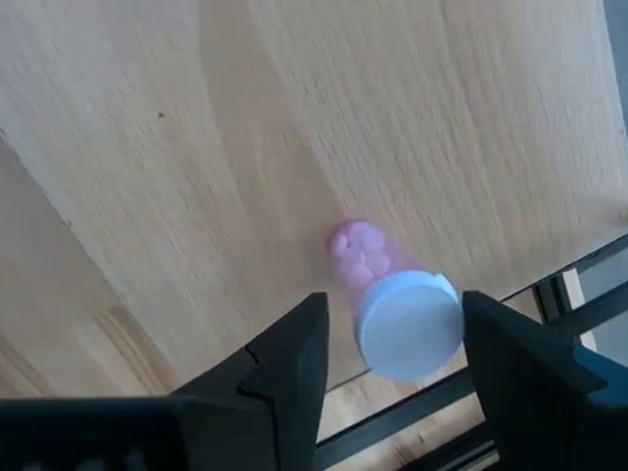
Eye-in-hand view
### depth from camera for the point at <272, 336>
7.9 centimetres

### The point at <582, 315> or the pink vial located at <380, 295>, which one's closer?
The pink vial located at <380, 295>

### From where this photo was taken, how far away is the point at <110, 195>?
14.0 centimetres

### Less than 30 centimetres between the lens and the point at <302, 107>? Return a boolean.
True

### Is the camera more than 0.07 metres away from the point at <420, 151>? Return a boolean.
True

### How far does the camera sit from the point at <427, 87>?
14.1 centimetres

